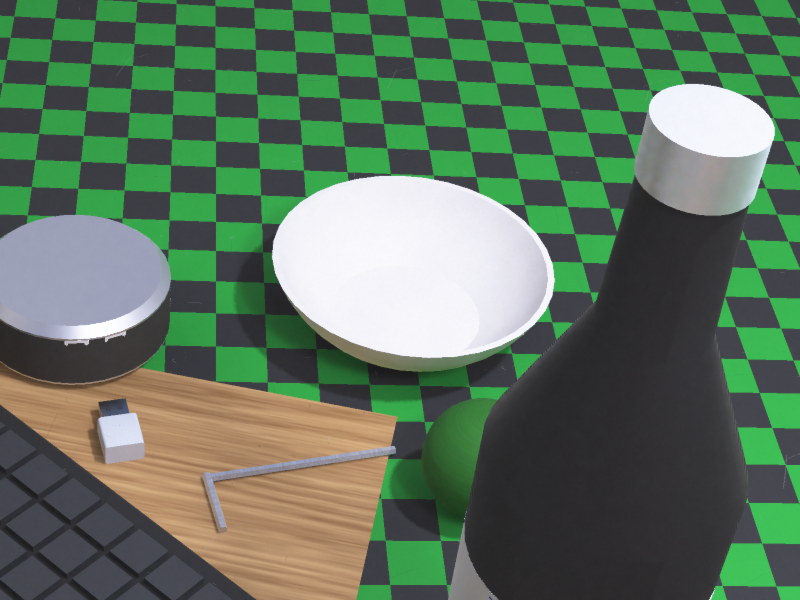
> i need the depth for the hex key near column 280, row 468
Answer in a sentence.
The distance between the lens and the hex key near column 280, row 468 is 69cm.
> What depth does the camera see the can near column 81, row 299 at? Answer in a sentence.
Seen from the camera, the can near column 81, row 299 lies at a depth of 71cm.
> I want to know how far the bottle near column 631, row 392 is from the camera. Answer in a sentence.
The bottle near column 631, row 392 appears at a camera distance of 42cm.
